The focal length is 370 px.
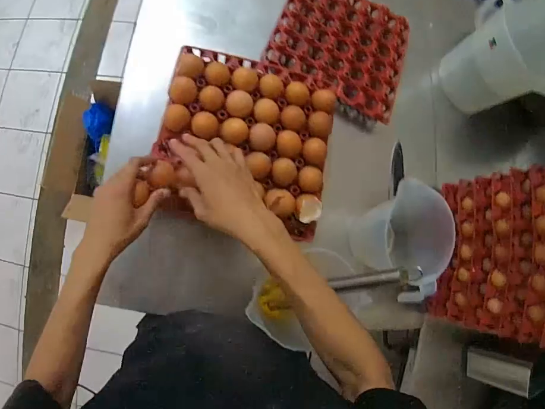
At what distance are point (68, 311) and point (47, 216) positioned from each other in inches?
39.28

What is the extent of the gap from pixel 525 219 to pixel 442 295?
0.269 meters

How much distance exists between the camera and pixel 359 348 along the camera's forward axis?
0.380 meters

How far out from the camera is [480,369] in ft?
2.237

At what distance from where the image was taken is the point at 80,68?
1341 mm

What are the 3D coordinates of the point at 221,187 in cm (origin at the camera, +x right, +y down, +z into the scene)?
(-5.9, -1.9, 42.2)

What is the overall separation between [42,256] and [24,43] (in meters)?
0.978

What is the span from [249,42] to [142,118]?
277mm

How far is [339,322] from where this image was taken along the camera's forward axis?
0.389 meters

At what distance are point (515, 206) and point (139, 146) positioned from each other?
68.7 cm

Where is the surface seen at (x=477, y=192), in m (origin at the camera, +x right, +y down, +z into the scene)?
(0.402, -0.015, 0.634)

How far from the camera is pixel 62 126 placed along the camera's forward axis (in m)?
1.166

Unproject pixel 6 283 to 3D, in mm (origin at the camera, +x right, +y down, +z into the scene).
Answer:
(-1087, 364, 1215)

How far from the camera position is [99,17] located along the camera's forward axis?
138.6 cm

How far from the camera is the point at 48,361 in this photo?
338 millimetres

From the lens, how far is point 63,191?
1.130m

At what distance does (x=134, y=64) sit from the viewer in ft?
2.117
